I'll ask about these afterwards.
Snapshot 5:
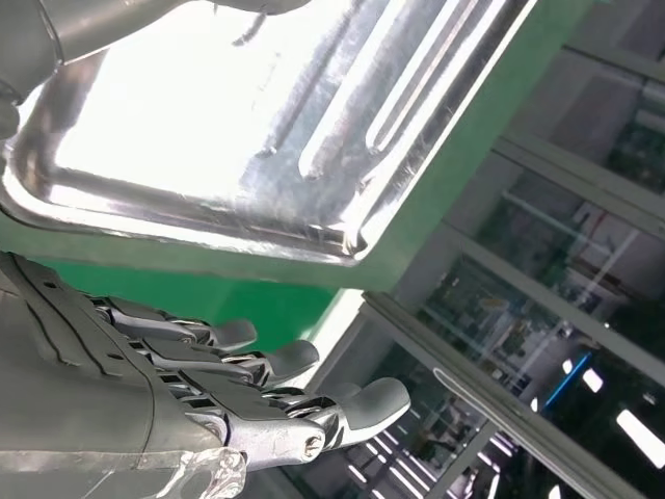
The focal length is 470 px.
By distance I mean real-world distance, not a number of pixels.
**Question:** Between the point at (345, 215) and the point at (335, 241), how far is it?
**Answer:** Approximately 0.016 meters

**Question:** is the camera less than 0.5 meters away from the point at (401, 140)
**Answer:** Yes

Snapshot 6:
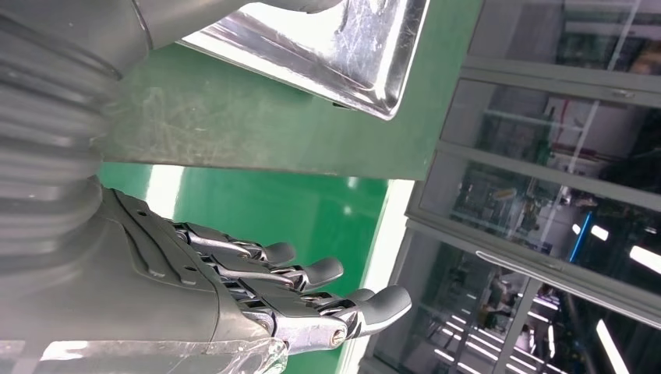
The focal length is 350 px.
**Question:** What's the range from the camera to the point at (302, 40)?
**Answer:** Approximately 0.190 meters

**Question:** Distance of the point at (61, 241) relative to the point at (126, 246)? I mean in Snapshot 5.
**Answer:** Approximately 0.041 meters

